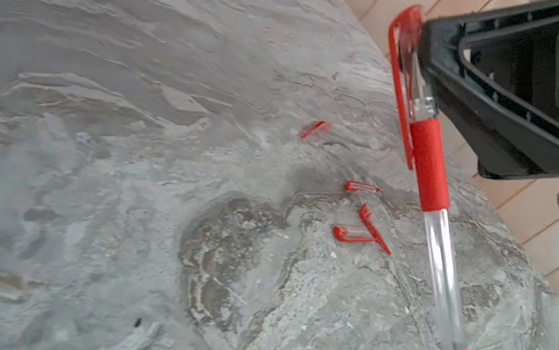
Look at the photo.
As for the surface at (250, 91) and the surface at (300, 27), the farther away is the surface at (300, 27).
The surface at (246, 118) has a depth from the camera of 0.430 m.
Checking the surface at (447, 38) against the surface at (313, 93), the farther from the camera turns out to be the surface at (313, 93).
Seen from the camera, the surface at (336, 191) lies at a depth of 0.445 m.
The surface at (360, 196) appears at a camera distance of 0.464 m.
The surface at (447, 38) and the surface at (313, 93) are 0.370 m apart.
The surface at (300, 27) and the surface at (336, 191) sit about 0.223 m from each other.
